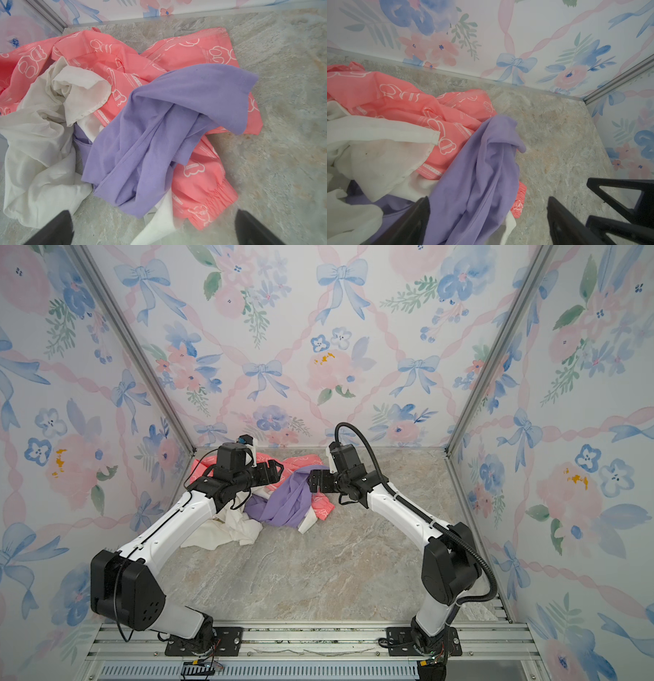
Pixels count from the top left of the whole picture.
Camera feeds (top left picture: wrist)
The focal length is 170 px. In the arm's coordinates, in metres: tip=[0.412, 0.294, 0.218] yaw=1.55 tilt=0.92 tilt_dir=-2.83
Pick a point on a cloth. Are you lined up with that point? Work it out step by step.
Cloth: pixel (160, 135)
Going straight down, the gripper lands at: (199, 205)
Gap right in the picture: about -0.031 m
Gap up in the picture: about 0.079 m
Picture right, in the arm's axes = (cos(yaw), sin(yaw)) = (cos(1.55), sin(1.55)) = (0.021, 1.000)
Picture up, in the arm's axes = (-sin(yaw), cos(yaw)) = (-1.000, 0.021)
Move = gap right * picture right + gap up * picture up = -0.031 * (0.021, 1.000) + 0.079 * (-1.000, 0.021) = (-0.080, -0.029) m
Goal = tip + move = (0.412, 0.294) + (-0.080, -0.029) = (0.332, 0.265) m
Length of the move = sqrt((-0.080)^2 + (-0.029)^2) = 0.085 m
Lined up (within 0.02 m)? 0.085 >= 0.02, so no
